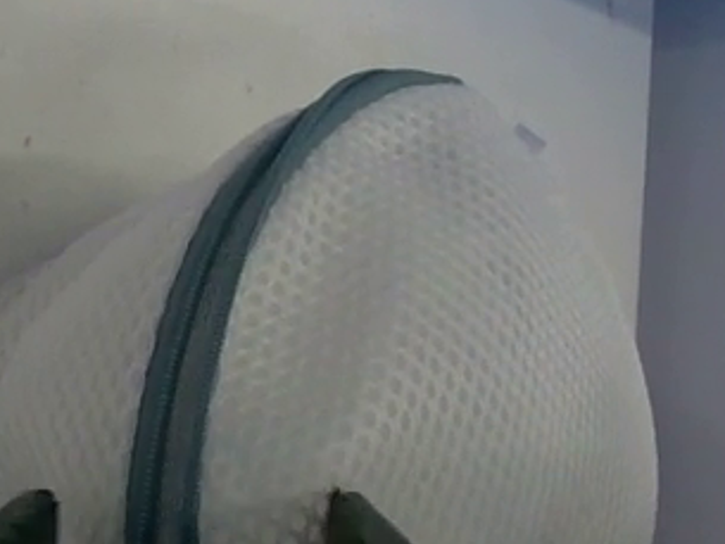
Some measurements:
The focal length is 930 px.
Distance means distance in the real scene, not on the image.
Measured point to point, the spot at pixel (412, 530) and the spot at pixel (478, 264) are 5 cm apart.
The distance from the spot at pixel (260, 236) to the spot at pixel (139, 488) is 5 cm.
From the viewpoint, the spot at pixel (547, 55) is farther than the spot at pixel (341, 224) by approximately 39 cm.
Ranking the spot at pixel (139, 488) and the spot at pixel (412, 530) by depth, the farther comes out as the spot at pixel (412, 530).
